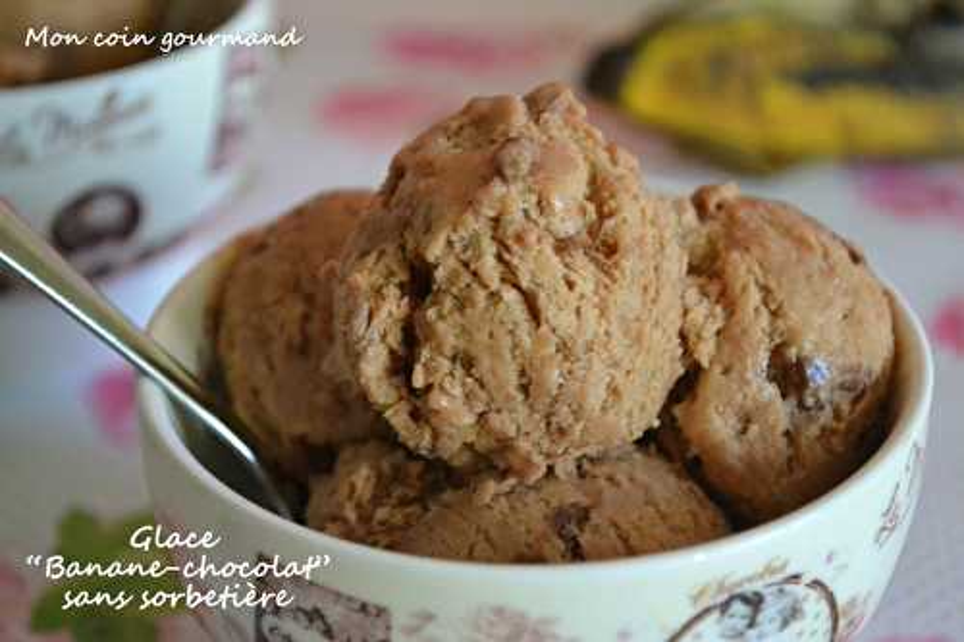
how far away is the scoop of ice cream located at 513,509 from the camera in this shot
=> 29.3 cm.
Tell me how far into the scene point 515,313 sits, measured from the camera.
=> 28.7 cm.
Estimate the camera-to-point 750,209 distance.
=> 32.1 cm.
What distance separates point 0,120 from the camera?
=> 37.3 cm.
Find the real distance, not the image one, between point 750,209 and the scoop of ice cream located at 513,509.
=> 6.6 cm.
